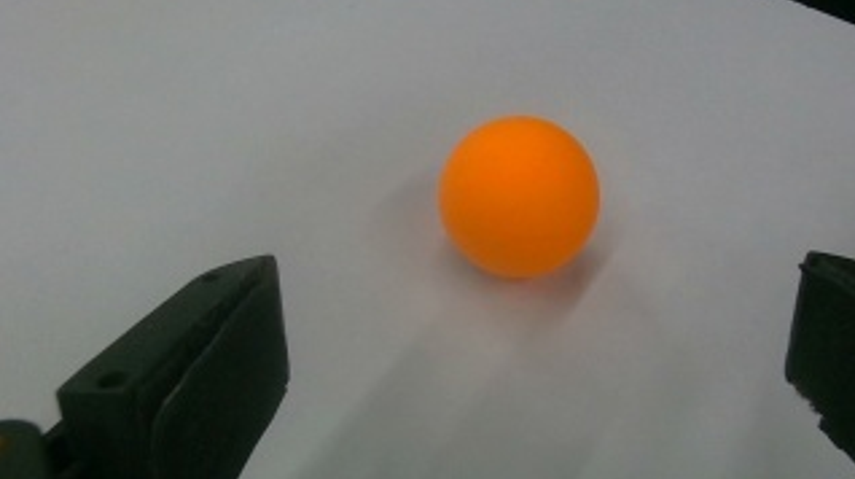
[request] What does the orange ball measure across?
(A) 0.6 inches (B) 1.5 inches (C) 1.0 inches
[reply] B
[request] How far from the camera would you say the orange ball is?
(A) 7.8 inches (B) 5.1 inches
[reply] B
